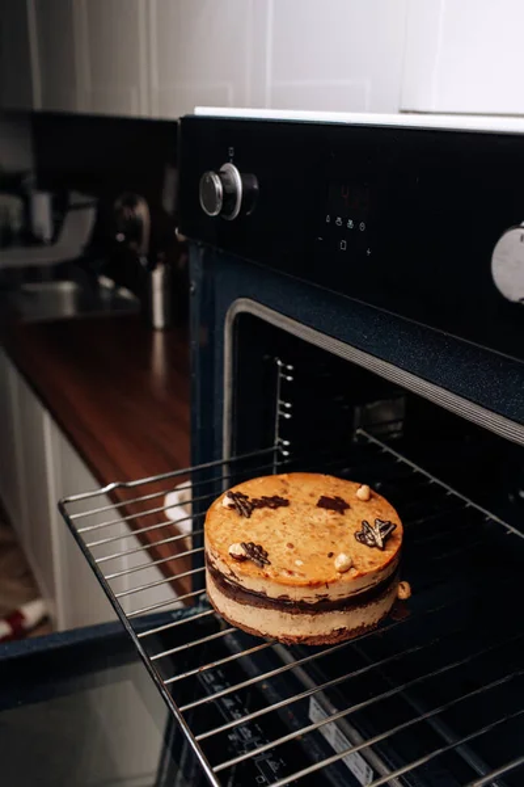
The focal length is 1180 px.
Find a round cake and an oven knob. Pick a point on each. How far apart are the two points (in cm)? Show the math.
Round cake: at (301, 556), depth: about 101.4 cm
Oven knob: at (227, 192), depth: about 110.4 cm
Gap across the image: about 33.6 cm
Depth gap = 110.4 - 101.4 = 9.0 cm
Total distance = sqrt(gap across the image^2 + depth gap^2) = sqrt(33.6^2 + 9.0^2) = 34.8 cm
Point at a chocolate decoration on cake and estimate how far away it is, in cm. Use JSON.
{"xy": [254, 503], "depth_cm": 108.9}
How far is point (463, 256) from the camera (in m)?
0.859
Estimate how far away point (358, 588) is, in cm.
100.0
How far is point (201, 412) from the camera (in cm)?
126.2
